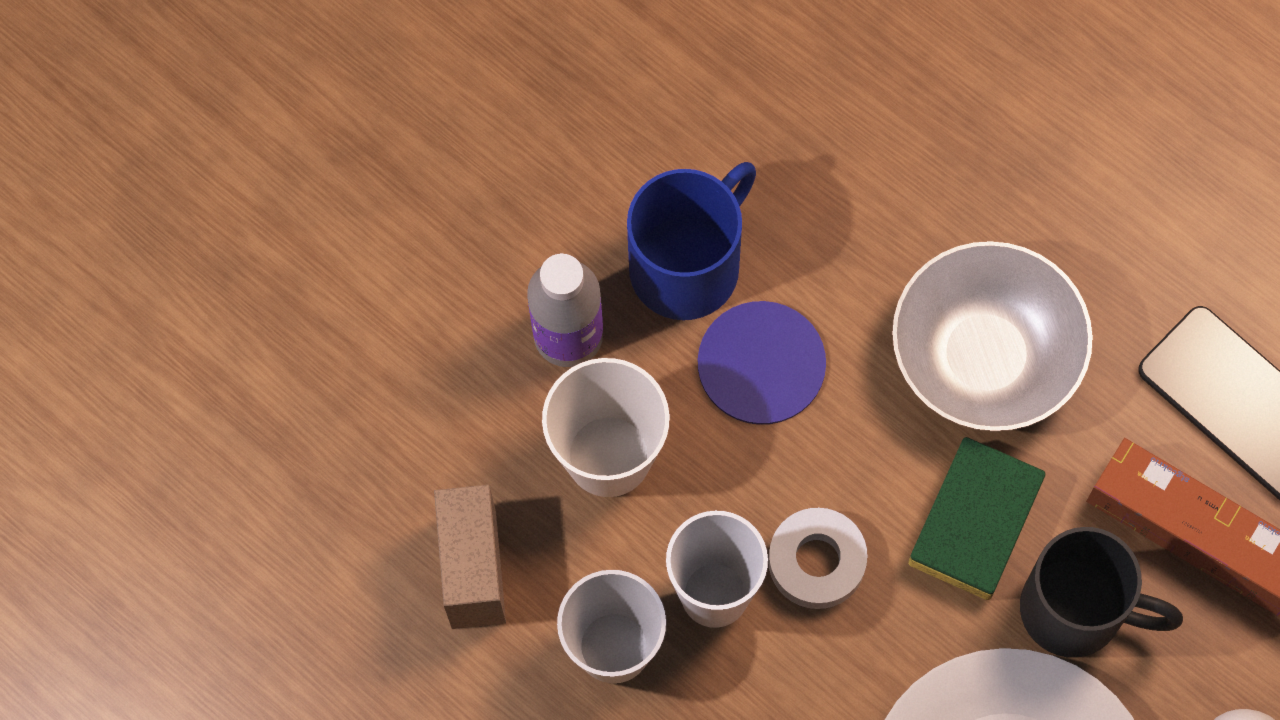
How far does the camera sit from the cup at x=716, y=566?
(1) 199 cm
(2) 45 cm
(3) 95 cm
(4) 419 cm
1
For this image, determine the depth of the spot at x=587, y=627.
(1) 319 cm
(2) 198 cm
2
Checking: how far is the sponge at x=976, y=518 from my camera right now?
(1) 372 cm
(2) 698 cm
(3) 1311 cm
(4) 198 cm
4
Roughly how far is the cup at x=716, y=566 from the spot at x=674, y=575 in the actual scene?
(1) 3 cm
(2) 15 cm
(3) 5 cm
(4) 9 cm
4
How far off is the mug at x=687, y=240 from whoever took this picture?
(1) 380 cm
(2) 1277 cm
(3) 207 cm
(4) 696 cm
3
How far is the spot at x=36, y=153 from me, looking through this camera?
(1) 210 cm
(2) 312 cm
1
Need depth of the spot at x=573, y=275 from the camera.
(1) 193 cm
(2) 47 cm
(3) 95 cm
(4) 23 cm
1
